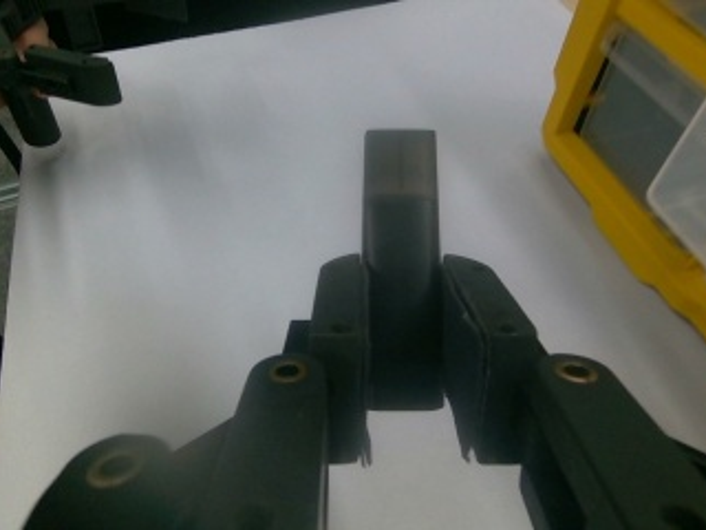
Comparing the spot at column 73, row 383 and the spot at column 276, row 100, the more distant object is the spot at column 276, row 100.
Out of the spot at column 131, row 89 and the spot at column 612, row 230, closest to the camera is the spot at column 612, row 230.
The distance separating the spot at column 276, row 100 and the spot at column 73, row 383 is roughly 25.4 cm.
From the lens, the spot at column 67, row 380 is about 26.0 cm away.
